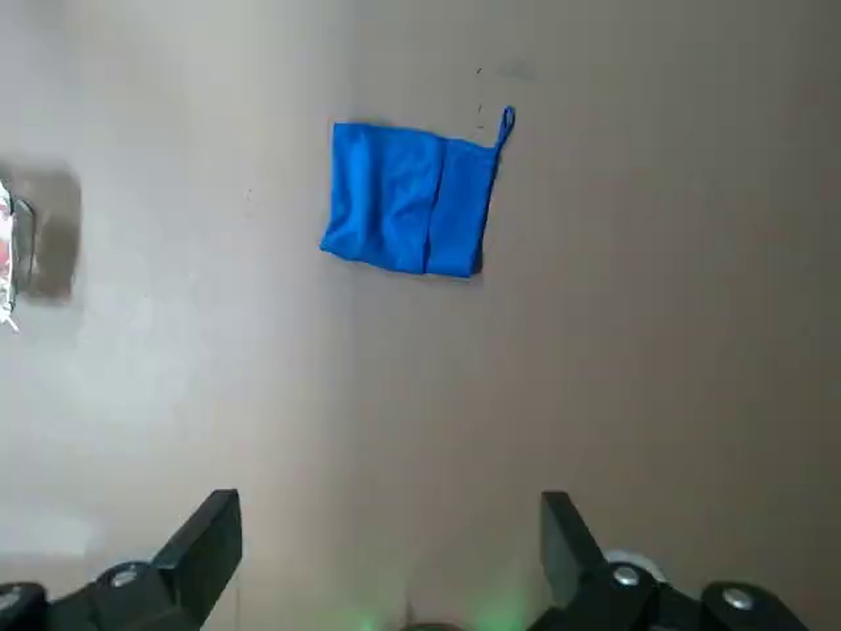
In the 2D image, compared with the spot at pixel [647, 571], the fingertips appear higher.
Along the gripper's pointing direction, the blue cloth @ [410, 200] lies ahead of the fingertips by 412 millimetres.
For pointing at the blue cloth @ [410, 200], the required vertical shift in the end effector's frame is up.
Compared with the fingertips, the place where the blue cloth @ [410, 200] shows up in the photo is higher.
